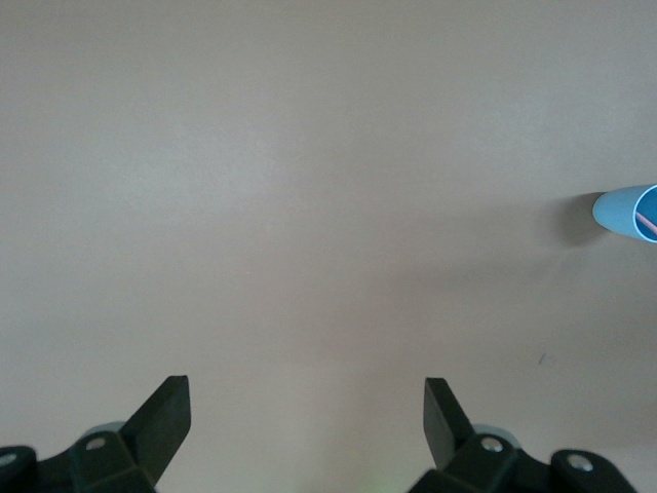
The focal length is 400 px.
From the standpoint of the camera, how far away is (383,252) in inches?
24.66

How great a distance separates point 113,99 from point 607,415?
3.091ft

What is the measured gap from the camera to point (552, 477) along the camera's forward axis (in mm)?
97

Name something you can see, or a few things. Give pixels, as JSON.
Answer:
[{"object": "stick", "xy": [649, 224]}]

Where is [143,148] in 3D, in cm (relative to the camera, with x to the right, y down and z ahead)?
(-29.0, -15.8, 60.9)

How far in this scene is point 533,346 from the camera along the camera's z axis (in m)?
0.645

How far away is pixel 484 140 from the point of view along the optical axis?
1.964ft

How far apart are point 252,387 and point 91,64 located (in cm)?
56.2

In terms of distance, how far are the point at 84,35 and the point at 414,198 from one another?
55.0 cm

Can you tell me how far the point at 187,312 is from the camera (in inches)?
25.43

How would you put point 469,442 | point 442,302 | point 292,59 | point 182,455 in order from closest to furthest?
1. point 469,442
2. point 292,59
3. point 442,302
4. point 182,455

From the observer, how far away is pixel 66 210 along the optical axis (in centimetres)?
62.5

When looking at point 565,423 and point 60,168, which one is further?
point 565,423

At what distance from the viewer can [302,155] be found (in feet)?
1.990

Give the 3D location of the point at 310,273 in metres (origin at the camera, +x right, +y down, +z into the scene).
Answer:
(-0.034, 0.036, 0.633)

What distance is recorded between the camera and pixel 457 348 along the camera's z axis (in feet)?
2.124

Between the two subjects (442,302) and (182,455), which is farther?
(182,455)

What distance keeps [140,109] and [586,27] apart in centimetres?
67.1
